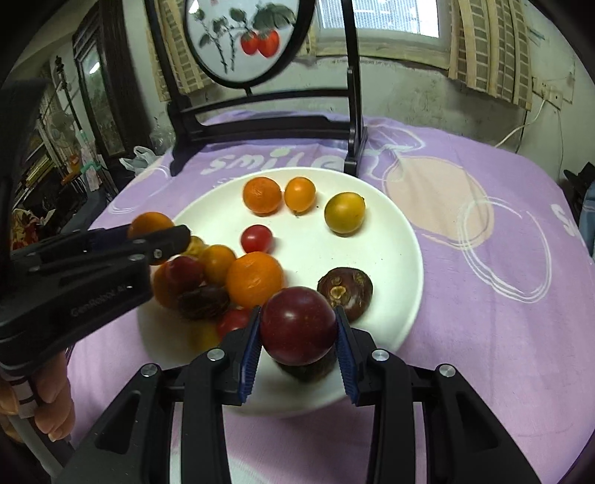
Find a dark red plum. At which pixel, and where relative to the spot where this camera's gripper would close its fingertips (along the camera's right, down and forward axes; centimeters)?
(298, 326), offset (-0.2, -0.7, -3.8)

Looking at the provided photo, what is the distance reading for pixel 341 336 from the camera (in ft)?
0.307

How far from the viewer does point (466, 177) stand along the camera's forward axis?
0.794 ft

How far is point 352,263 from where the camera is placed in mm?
199

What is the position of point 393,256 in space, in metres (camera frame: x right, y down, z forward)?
(0.081, 0.002, 0.186)

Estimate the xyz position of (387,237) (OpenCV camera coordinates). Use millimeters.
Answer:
(80, -15, 197)

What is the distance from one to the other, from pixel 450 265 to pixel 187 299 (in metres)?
0.228

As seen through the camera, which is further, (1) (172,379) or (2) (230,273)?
(2) (230,273)

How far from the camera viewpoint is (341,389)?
0.111 metres

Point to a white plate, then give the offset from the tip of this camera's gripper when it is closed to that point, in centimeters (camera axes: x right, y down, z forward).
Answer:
(394, 238), offset (8.3, -5.0, 6.0)

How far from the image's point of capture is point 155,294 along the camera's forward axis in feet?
0.559

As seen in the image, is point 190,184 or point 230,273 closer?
point 230,273

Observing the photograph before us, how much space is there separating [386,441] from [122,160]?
1.351m

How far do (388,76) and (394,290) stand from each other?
88.2 centimetres

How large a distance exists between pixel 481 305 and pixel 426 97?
34.37 inches

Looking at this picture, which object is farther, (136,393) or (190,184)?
(190,184)

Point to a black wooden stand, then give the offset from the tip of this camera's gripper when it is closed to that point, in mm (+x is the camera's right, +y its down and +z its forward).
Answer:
[260, 129], offset (-67, -251, 218)

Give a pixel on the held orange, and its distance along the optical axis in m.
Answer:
(151, 223), 0.128 m

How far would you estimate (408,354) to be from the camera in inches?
5.74

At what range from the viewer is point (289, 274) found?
20.2cm

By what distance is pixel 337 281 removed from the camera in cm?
16.3
